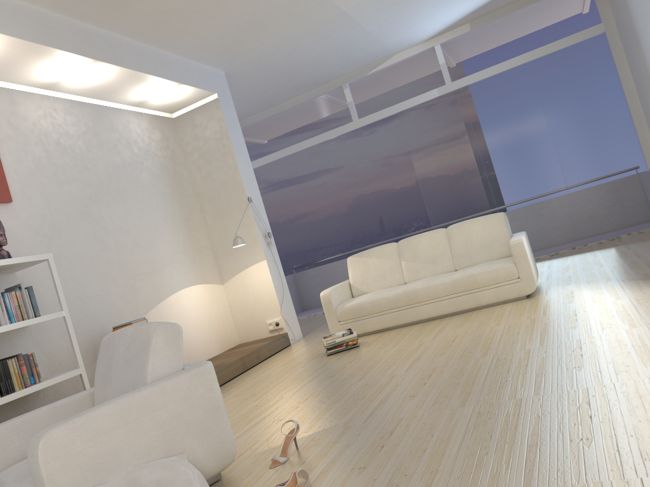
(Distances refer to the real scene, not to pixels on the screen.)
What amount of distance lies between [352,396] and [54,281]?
250 centimetres

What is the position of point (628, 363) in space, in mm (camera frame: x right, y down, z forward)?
(1468, 581, 2721)

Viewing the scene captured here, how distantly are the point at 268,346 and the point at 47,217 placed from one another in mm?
2696

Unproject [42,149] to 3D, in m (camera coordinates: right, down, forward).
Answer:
(-2.61, -0.87, 5.21)

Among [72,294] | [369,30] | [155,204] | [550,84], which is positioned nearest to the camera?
[72,294]

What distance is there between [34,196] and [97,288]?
39.4 inches

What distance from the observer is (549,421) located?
232 cm

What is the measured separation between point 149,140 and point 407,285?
11.4ft

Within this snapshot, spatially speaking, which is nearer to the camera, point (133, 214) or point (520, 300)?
point (520, 300)

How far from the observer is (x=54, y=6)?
4.72m

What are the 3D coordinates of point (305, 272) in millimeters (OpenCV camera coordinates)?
(-384, 555, 10815)

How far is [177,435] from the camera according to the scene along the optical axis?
2565 mm

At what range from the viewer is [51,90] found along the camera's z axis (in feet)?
18.1

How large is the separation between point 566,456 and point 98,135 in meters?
5.43

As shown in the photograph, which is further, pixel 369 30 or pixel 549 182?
pixel 549 182

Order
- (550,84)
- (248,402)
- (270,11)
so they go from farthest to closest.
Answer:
1. (550,84)
2. (270,11)
3. (248,402)

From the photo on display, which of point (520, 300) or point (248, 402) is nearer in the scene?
point (248, 402)

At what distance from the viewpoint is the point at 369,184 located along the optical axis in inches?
562

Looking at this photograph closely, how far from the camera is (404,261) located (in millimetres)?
6266

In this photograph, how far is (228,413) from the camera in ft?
13.8

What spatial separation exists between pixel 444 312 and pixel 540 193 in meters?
3.46

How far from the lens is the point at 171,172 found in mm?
6870

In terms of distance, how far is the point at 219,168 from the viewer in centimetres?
703
